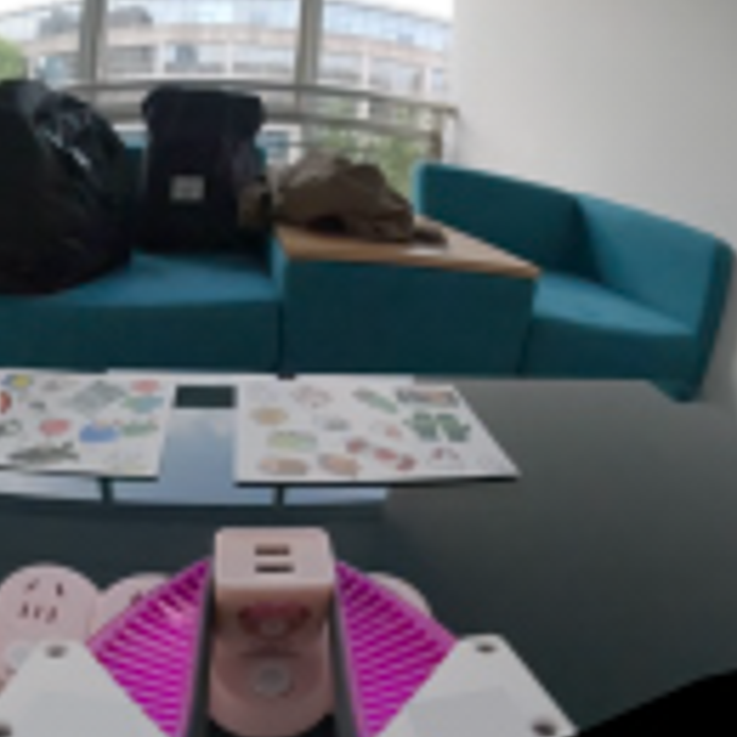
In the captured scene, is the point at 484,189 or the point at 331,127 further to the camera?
the point at 331,127

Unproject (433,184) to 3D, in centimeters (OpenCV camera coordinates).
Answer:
(21.3, -54.3, 140.8)

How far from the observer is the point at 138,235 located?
1.04 m

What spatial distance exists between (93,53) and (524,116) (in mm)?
2418

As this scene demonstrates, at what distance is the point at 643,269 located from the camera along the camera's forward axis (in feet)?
4.17

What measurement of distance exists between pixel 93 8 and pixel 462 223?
8.469 ft

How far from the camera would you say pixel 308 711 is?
0.15 metres

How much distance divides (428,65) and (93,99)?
2.02 metres

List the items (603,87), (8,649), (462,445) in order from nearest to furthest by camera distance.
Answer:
(8,649)
(462,445)
(603,87)

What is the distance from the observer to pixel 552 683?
0.645 feet

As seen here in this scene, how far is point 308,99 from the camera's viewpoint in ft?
8.27

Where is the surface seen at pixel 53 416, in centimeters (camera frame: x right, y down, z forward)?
(-24.5, 3.9, 33.3)

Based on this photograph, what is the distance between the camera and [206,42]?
2.34 m

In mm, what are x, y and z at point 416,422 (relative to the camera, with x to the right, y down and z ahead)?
(41, 44, 415)

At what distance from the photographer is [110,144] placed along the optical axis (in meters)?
0.91

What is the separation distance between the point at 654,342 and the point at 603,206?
2.062 feet

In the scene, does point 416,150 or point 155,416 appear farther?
point 416,150

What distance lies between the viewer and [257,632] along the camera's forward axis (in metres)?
0.15

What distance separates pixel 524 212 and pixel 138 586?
157.8 centimetres

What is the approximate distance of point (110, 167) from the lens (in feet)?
2.89

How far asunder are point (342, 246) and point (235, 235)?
410mm

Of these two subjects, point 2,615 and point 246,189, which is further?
point 246,189

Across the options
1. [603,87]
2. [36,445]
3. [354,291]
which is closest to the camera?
[36,445]
